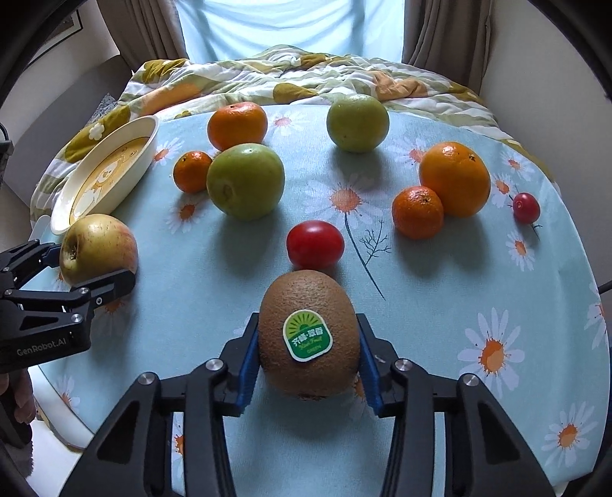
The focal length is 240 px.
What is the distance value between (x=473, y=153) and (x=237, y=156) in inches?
6.46

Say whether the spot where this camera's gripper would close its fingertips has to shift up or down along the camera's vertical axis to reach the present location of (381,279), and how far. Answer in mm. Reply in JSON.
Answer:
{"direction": "up", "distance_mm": 25}

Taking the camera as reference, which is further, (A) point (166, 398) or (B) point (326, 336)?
(B) point (326, 336)

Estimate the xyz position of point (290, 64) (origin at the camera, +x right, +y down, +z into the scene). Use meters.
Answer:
(-0.065, -0.832, 0.735)

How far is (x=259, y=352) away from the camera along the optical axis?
0.099 metres

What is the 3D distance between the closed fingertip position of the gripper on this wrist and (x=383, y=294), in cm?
4.8

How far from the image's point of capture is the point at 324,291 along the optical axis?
10.5cm

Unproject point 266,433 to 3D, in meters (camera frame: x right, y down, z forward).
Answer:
(-0.022, 0.095, 0.103)

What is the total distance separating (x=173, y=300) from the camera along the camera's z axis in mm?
143

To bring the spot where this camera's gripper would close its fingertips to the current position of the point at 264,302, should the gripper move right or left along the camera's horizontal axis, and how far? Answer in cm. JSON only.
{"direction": "left", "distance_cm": 2.1}

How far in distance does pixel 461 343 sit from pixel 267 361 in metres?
0.115

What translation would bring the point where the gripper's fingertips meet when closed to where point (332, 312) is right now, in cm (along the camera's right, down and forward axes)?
(1.0, -1.4, -3.0)

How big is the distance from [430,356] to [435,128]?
246 millimetres

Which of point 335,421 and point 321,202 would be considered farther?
point 321,202

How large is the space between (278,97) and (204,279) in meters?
0.622

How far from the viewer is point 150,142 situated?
18.3 cm

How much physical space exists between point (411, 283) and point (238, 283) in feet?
0.358

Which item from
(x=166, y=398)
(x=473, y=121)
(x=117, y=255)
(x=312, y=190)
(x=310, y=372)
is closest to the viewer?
(x=166, y=398)

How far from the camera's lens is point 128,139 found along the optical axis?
24.2cm

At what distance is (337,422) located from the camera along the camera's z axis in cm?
10.4

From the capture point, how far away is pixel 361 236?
154mm

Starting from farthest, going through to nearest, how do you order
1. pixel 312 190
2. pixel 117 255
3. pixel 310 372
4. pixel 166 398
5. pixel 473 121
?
1. pixel 473 121
2. pixel 312 190
3. pixel 117 255
4. pixel 310 372
5. pixel 166 398

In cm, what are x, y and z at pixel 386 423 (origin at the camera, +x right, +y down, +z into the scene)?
(4.4, 8.9, 10.1)

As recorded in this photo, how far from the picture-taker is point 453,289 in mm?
132

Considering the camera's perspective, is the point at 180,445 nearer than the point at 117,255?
Yes

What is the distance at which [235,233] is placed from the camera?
162 mm

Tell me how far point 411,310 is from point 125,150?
0.397 m
